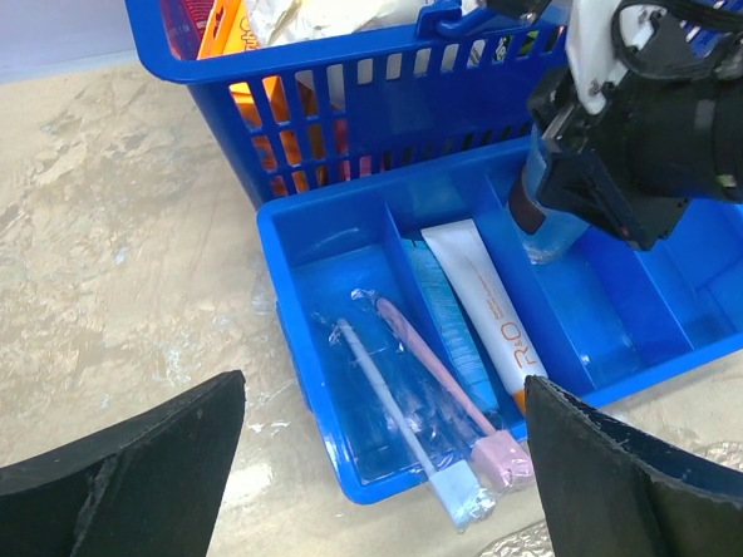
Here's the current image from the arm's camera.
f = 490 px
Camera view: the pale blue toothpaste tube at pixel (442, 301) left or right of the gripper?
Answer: right
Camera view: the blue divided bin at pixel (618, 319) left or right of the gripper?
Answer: right
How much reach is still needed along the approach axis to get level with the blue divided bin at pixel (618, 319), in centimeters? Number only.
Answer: 17.9
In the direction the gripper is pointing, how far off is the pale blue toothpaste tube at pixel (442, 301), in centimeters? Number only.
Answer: 16.9
